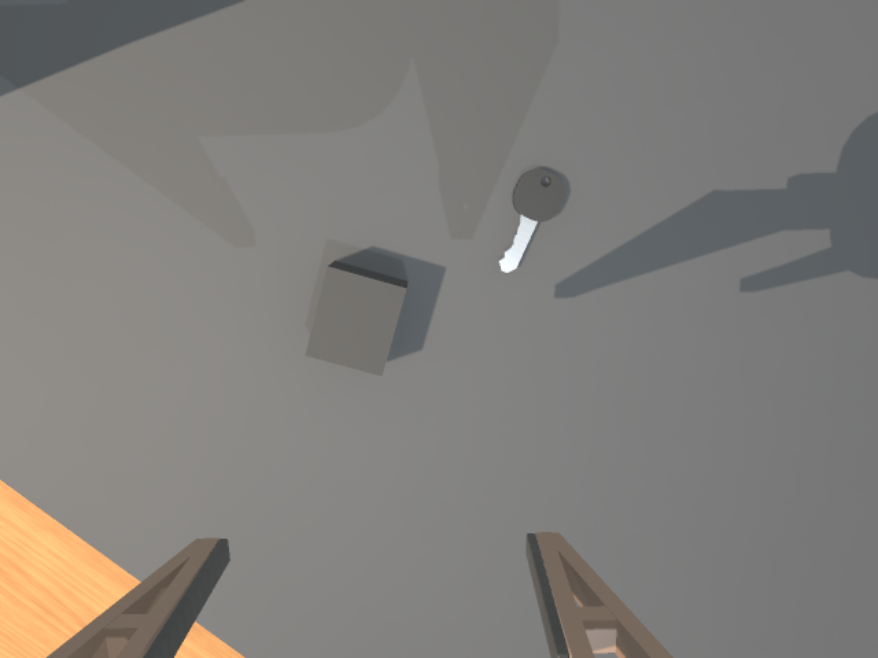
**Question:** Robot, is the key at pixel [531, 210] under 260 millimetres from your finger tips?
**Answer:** Yes

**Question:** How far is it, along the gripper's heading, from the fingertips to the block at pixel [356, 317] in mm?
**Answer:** 102

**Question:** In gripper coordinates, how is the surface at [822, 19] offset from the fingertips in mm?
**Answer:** right: 151, then up: 132, then forward: 126

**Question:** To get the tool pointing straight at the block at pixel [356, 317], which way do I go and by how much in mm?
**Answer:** left: 18, then up: 27

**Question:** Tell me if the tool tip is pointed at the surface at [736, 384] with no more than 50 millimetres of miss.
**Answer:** No

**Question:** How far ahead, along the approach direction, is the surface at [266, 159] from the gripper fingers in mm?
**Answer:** 120

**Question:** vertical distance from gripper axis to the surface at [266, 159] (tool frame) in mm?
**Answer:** up: 83

